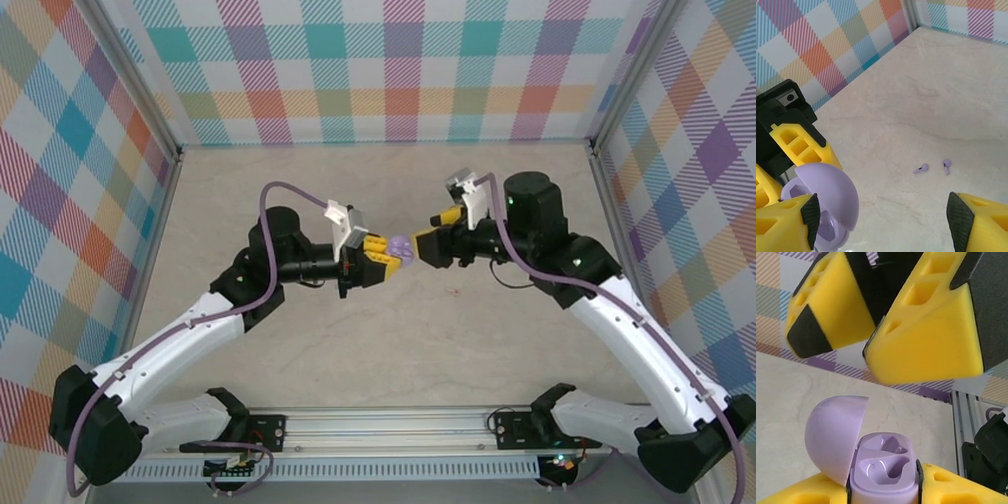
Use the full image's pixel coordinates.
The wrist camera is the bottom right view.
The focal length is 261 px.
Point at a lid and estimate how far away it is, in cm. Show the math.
Position in the image: (834, 435)
Edge pixels: (823, 473), (840, 395)
Size in the image = sqrt((840 - 823)^2 + (473 - 395)^2) = 80 px
True size: about 2.3 cm
Distance from the camera = focal length * true size / size in the image = 261 * 2.3 / 80 = 7.5 cm
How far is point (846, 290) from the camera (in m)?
0.147
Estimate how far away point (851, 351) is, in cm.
75.7
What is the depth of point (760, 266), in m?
0.675
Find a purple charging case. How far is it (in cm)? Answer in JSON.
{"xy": [881, 481], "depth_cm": 7.5}
